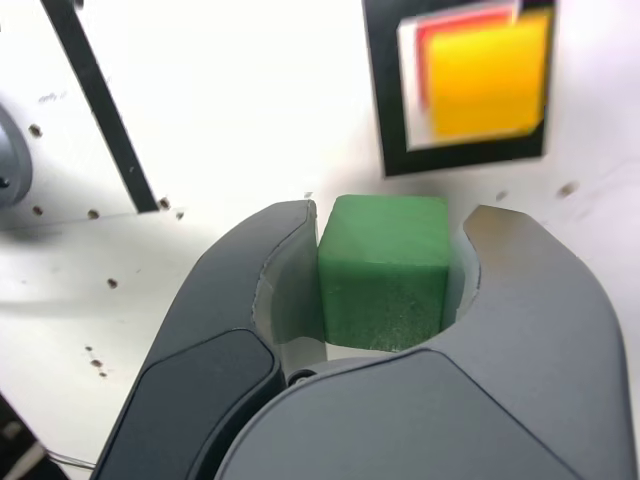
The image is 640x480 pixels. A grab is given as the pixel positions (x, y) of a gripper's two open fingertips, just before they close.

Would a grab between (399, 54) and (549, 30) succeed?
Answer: Yes

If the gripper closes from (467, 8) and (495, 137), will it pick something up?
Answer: Yes

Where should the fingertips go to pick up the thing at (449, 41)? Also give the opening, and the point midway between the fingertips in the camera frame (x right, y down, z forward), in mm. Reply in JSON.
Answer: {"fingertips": [[402, 92], [546, 64]], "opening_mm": 74, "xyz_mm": [84, -87, 209]}

